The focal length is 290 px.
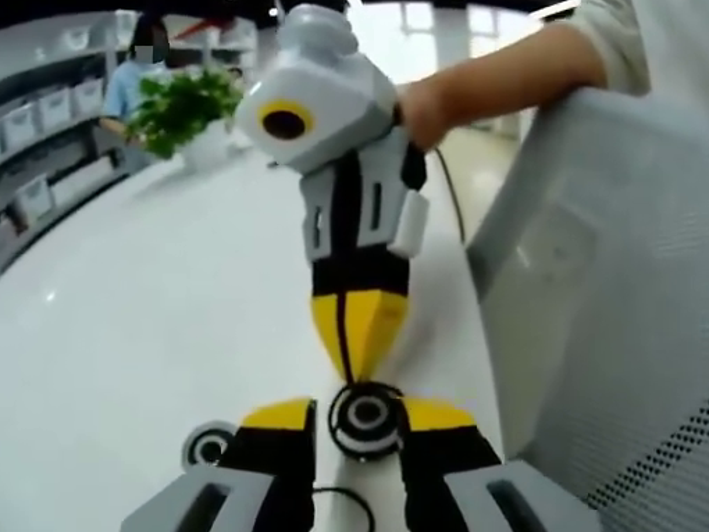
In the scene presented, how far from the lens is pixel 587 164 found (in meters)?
0.159

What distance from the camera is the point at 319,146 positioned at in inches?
5.96

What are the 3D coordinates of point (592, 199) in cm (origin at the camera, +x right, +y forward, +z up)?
(16.8, 15.3, 4.6)

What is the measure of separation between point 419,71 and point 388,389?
477.1 cm

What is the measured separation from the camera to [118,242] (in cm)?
39.5

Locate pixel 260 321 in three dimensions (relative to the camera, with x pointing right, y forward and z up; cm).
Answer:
(-7.4, 22.3, -4.4)

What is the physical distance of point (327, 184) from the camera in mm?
172

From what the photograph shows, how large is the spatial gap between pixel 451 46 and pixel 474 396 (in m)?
4.952

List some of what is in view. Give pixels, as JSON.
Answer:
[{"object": "rubber ring", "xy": [335, 429]}, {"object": "loose ring", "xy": [373, 528]}]

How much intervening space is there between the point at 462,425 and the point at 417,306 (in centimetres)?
14.7

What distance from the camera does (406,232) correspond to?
0.136 m

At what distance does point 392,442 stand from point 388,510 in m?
0.038

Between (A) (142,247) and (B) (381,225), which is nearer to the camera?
(B) (381,225)

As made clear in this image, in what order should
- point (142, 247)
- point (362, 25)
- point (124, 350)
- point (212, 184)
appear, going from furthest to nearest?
point (362, 25) → point (212, 184) → point (142, 247) → point (124, 350)

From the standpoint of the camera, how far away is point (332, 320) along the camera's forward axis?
151 millimetres

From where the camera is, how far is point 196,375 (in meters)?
0.179

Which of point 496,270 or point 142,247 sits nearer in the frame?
point 496,270

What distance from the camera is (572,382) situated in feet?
0.471
